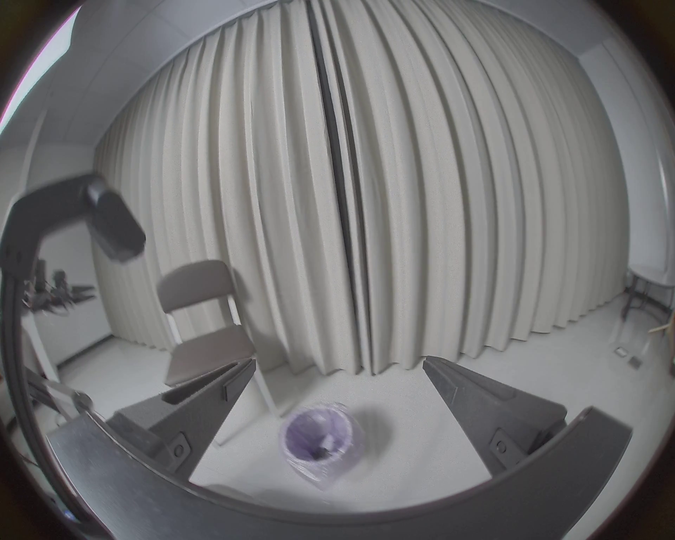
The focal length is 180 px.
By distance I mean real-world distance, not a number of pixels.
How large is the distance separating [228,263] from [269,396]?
0.729m

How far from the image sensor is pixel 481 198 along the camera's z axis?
27.66 inches

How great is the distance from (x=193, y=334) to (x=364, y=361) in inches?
47.92

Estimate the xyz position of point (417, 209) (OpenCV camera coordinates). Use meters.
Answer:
(0.384, -0.286, 0.792)

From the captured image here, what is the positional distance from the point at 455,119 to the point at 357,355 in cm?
137.2

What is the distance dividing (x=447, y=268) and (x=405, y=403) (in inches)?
27.90

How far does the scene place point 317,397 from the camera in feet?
2.808

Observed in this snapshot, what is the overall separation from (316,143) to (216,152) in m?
0.641

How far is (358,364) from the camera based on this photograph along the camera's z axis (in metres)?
0.995

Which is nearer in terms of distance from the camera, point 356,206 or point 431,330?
point 356,206

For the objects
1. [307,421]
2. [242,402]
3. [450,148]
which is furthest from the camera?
[242,402]

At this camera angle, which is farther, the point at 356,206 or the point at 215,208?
the point at 215,208

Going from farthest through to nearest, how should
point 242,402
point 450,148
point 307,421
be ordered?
point 242,402, point 450,148, point 307,421

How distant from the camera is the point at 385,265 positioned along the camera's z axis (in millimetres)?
871

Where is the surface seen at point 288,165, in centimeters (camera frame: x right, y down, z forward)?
(-22.8, -49.7, 77.4)

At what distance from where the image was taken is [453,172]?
2.267 ft

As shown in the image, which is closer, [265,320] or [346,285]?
[346,285]

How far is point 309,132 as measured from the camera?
758mm

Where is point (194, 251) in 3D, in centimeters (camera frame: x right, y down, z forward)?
(-89.7, -11.9, 96.0)

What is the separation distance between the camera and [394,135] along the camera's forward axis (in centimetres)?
70.7

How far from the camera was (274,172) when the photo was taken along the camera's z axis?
33.66 inches

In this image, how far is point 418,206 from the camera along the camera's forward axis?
0.790 m

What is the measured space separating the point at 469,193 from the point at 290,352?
4.258 ft
